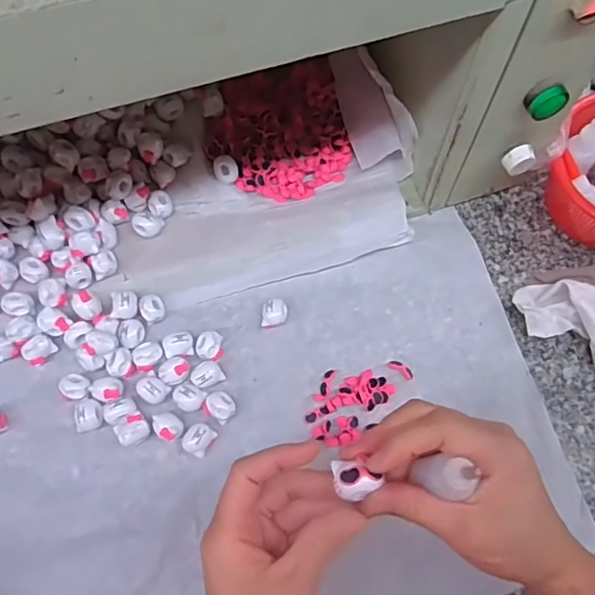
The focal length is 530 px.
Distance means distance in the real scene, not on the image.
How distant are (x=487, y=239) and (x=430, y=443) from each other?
12.21 inches

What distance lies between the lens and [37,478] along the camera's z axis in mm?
428

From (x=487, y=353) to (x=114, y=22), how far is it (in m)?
0.376

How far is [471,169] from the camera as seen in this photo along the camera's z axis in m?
0.464

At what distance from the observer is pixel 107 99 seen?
0.905 ft

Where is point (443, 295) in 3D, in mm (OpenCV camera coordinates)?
(136, -1, 486)

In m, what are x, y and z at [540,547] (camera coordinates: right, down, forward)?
(0.122, 0.125, 0.254)

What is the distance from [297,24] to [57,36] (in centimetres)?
11.4

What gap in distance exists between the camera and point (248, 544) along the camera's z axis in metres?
0.258

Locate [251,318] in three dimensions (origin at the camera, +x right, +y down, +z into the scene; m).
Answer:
(-0.042, 0.019, 0.478)

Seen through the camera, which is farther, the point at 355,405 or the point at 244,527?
the point at 355,405

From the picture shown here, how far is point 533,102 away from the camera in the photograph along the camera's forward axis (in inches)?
15.45

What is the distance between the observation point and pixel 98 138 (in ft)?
1.639

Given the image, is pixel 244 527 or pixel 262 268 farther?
pixel 262 268

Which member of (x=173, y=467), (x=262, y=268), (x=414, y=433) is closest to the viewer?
(x=414, y=433)

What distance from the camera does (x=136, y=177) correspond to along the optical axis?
0.500m

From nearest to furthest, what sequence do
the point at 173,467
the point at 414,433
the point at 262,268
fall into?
the point at 414,433
the point at 173,467
the point at 262,268

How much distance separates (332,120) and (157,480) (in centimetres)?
36.7

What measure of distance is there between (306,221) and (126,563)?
0.324 m

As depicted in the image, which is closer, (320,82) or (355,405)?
(355,405)

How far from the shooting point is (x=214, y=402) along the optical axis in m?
0.434

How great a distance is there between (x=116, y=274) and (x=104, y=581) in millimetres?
250

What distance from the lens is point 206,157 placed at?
507 mm
